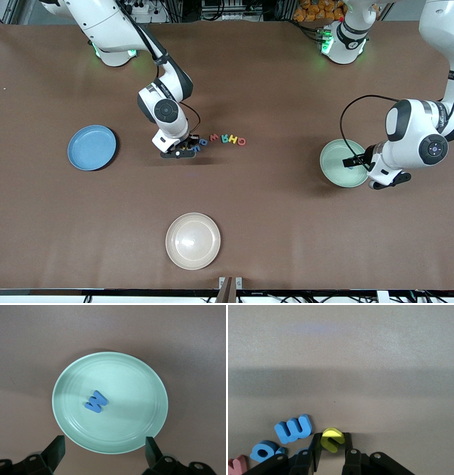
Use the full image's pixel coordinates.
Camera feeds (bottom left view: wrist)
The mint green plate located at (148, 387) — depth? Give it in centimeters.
24.0 cm.

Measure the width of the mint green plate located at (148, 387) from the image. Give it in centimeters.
19.6 cm.

